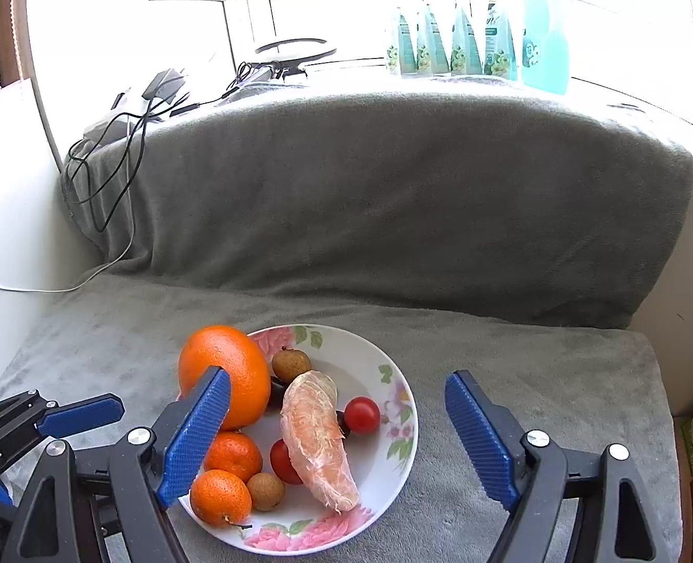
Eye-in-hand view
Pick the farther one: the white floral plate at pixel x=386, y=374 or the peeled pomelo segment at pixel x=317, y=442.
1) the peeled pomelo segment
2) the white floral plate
2
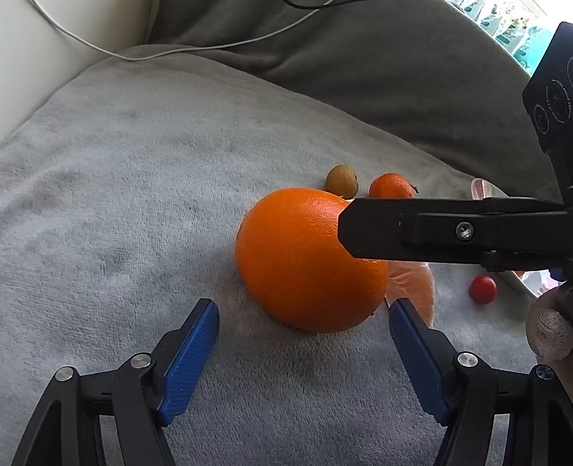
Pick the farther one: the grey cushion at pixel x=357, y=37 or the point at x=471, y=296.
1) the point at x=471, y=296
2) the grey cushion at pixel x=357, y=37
2
